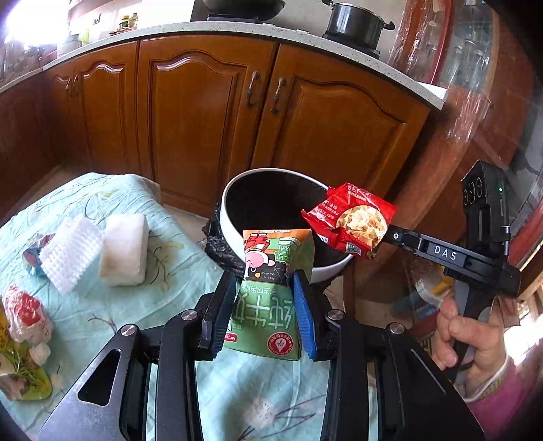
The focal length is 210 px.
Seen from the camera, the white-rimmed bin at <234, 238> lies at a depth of 0.232 meters.
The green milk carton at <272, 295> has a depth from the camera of 0.106 meters.
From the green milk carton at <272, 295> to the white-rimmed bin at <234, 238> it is 0.135 meters.
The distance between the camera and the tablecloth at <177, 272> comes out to 0.204 meters.
